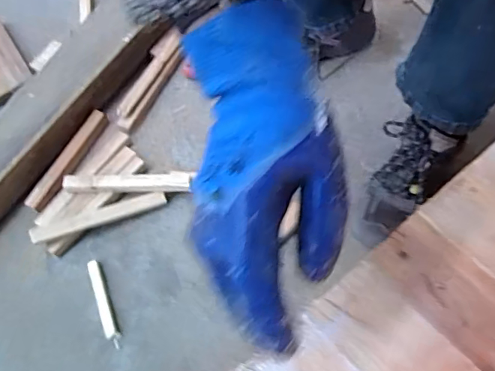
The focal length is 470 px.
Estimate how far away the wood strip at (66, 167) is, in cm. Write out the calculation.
Endpoints: (104, 112), (31, 209)
Actual size ≈ 17.8 cm
Size in the image = sqrt((104 - 31)^2 + (209 - 112)^2) = 121 px
Distance from the camera = focal length * actual size / size in the image = 470 * 17.8 / 121 = 69.1 cm
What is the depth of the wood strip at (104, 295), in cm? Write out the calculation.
Endpoints: (91, 260), (114, 341)
Actual size ≈ 11.0 cm
Size in the image = sqrt((114 - 91)^2 + (341 - 260)^2) = 84 px
Distance from the camera = focal length * actual size / size in the image = 470 * 11.0 / 84 = 61.5 cm
